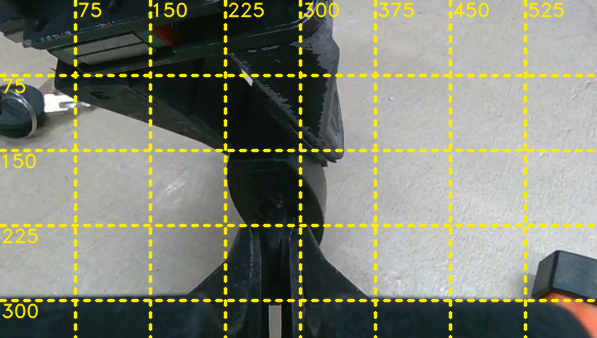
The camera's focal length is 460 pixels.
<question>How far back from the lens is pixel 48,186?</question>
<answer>Around 18.9cm.</answer>
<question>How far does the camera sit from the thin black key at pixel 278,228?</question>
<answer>Around 13.4cm.</answer>
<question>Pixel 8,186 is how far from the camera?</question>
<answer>Around 18.8cm.</answer>
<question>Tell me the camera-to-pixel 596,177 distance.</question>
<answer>Around 20.8cm.</answer>
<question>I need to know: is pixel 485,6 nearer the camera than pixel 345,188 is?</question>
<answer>No.</answer>
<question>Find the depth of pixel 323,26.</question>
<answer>Around 9.0cm.</answer>
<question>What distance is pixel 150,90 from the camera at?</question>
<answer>Around 11.4cm.</answer>
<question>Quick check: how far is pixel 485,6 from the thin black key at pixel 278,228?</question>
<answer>Around 22.1cm.</answer>
